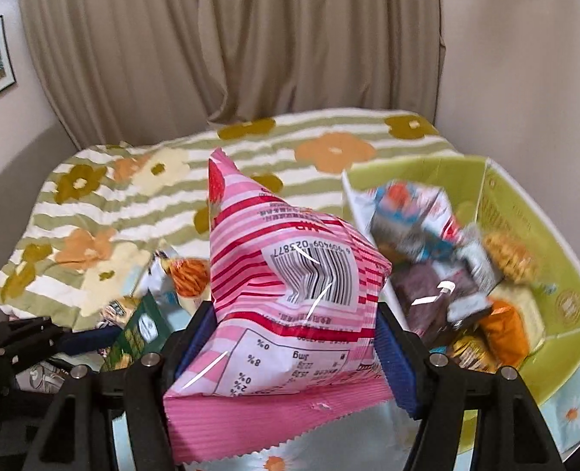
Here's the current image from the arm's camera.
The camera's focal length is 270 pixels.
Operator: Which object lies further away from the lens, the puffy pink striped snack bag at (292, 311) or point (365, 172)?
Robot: Point (365, 172)
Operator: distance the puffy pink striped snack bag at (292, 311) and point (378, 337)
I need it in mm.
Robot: 42 mm
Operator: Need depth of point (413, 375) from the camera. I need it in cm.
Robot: 7 cm
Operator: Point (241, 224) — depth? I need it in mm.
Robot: 93 mm
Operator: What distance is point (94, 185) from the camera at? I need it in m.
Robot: 0.95 m
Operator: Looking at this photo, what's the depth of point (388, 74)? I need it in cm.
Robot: 113 cm
